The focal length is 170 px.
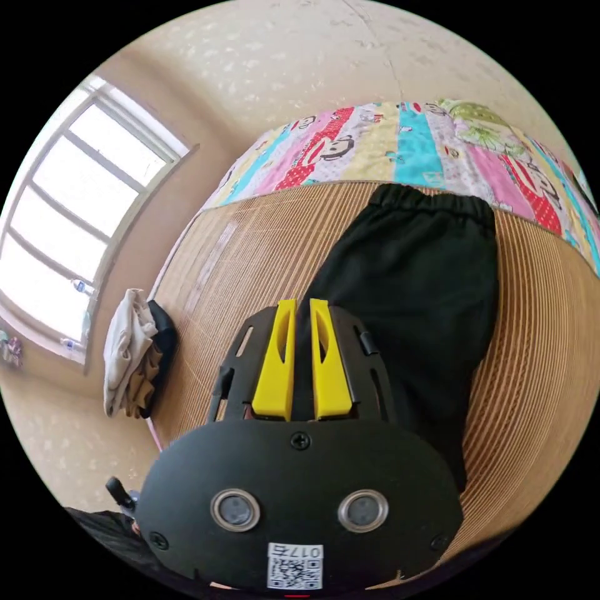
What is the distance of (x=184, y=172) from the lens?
1.016 m

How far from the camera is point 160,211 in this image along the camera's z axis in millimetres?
1014

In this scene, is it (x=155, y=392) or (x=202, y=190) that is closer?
(x=155, y=392)

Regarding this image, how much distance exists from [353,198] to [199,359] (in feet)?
1.780

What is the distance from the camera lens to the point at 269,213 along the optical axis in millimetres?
468

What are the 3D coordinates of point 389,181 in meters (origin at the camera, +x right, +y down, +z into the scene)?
(0.203, -0.281, 0.304)

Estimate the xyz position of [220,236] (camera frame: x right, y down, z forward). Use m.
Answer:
(-0.295, -0.259, 0.583)

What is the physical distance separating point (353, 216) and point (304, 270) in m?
0.152

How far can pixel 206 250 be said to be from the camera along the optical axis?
600mm

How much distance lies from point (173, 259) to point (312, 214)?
2.864 feet

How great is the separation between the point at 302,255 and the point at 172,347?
49.6 cm

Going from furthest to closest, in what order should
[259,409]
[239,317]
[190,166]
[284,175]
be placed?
[190,166], [284,175], [239,317], [259,409]

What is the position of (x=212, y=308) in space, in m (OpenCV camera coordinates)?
(-0.236, 0.006, 0.441)

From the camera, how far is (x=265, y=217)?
1.536 ft

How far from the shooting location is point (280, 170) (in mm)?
562

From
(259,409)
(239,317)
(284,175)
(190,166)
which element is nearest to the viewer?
(259,409)

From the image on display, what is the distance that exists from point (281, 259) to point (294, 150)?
0.638 metres

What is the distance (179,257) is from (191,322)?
0.516m

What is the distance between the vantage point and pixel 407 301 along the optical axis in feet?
0.640

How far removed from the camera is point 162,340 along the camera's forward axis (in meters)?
0.436

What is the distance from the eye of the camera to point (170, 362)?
47.3cm

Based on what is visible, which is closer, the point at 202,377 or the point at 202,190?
the point at 202,377

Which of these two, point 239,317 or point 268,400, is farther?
point 239,317
